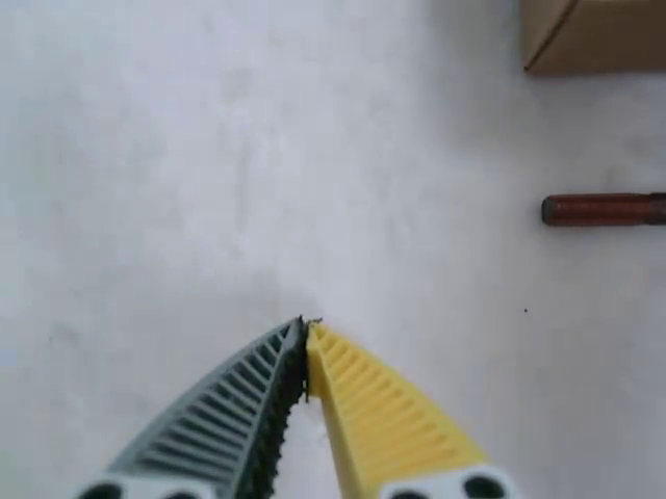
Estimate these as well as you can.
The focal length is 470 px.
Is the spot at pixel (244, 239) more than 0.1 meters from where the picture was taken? yes
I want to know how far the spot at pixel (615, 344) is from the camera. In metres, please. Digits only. 0.134
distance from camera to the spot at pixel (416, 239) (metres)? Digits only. 0.143
